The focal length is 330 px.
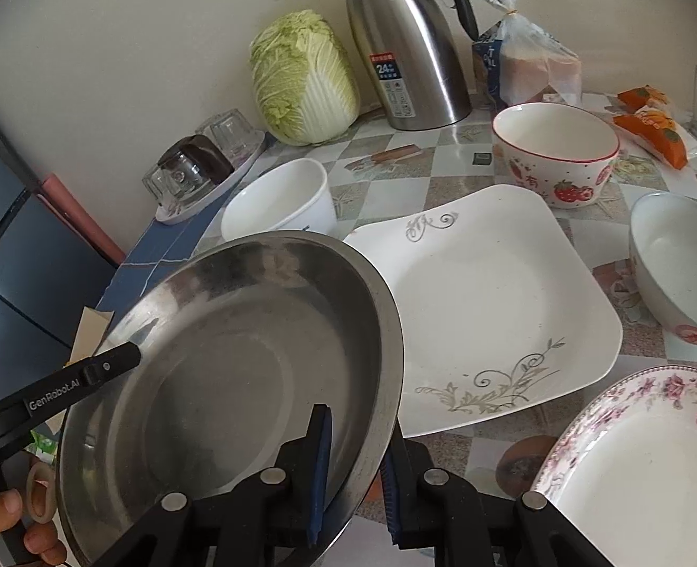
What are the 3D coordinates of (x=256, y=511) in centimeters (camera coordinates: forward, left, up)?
(5.7, 2.1, -5.0)

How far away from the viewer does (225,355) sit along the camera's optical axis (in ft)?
0.608

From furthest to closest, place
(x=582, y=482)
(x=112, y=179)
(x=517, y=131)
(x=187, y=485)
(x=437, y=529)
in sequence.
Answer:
(x=112, y=179), (x=517, y=131), (x=187, y=485), (x=582, y=482), (x=437, y=529)

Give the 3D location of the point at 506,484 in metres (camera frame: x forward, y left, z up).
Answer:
(0.133, -0.085, -0.104)

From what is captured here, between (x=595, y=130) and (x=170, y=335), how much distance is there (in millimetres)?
395

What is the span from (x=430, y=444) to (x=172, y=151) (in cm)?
57.5

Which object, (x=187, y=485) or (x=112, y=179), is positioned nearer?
(x=187, y=485)

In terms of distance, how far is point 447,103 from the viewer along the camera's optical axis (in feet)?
1.187

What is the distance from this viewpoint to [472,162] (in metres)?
0.307

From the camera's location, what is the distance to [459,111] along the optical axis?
372 millimetres

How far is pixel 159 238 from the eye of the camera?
0.522 meters

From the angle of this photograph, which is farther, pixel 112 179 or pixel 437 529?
pixel 112 179

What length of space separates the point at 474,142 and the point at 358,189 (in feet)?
0.476

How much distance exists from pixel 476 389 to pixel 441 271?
3.66 inches

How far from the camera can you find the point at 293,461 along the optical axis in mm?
82

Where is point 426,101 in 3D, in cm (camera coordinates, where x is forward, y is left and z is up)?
(36.0, -9.7, 23.5)

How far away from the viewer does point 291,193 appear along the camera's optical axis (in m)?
0.336

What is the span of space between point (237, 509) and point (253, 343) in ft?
0.427

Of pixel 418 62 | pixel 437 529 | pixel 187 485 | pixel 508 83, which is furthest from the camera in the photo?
pixel 418 62

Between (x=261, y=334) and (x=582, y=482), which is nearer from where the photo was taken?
(x=582, y=482)

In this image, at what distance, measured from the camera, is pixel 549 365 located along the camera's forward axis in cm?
14.9

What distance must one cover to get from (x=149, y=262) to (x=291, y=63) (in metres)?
0.383

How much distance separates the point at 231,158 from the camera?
1.875ft
